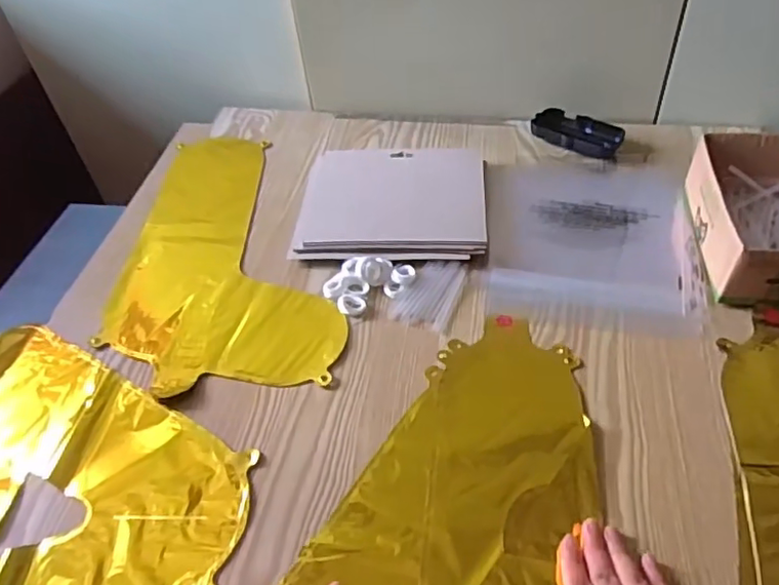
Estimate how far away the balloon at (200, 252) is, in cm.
67.4
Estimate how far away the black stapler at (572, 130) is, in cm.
74.9
